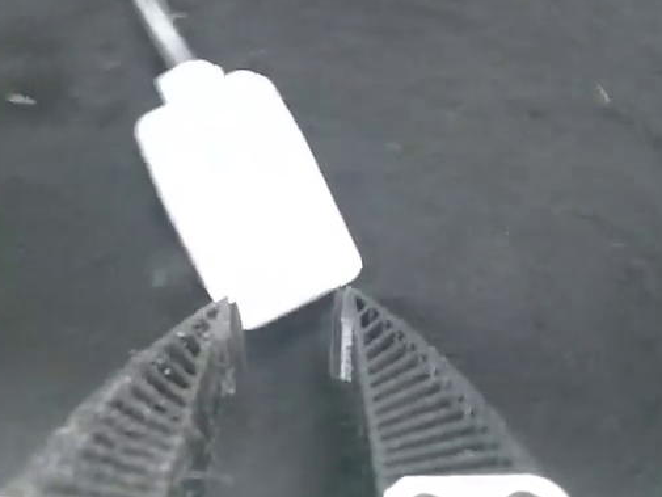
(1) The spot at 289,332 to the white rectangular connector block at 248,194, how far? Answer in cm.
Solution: Best guess: 3 centimeters.
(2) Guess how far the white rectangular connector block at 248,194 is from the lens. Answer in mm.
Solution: I'd estimate 136 millimeters.
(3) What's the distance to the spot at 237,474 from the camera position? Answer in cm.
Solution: Approximately 14 centimeters.
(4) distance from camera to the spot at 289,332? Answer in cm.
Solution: Roughly 14 centimeters from the viewpoint.
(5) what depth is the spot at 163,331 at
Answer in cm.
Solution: Approximately 14 centimeters.
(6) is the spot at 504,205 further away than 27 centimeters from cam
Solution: No.
